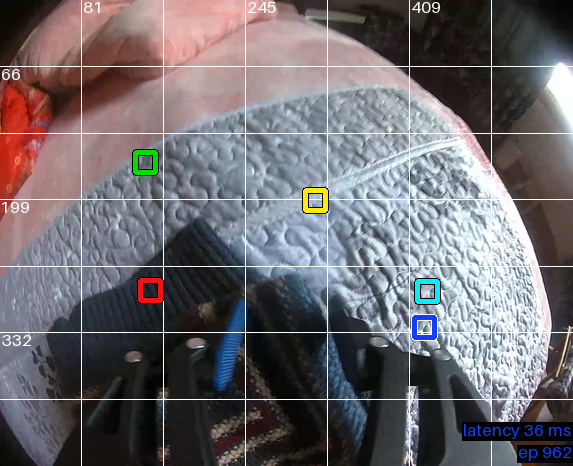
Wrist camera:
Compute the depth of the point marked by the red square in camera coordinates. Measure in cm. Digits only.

16.4

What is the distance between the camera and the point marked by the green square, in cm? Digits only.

21.7

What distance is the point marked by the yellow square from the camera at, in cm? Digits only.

21.5

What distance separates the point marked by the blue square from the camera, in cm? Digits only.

18.3

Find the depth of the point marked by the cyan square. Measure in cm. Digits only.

19.5

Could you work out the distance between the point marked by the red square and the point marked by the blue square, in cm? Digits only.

26.5

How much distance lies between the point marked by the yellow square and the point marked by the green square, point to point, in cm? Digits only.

21.0

